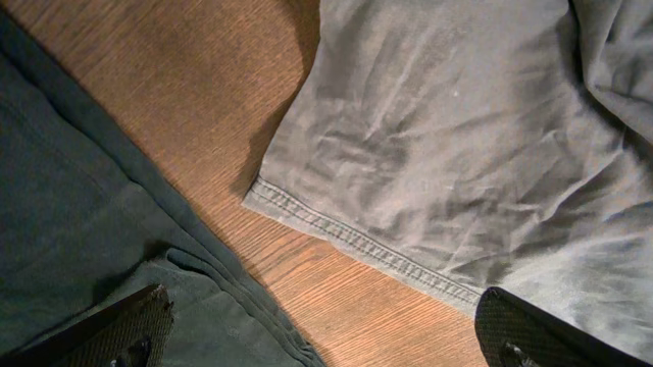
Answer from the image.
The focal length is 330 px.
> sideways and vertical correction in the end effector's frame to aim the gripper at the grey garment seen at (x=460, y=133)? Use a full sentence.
The alignment correction needed for the grey garment seen at (x=460, y=133) in the tool frame is 6.5 centimeters to the right and 2.7 centimeters up.
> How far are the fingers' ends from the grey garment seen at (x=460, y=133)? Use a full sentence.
The gap from the gripper tips to the grey garment seen at (x=460, y=133) is around 10.8 centimeters.
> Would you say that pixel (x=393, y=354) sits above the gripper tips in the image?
No.
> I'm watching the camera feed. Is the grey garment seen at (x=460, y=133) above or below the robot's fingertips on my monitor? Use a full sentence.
The grey garment seen at (x=460, y=133) appears above the robot's fingertips in the photo.
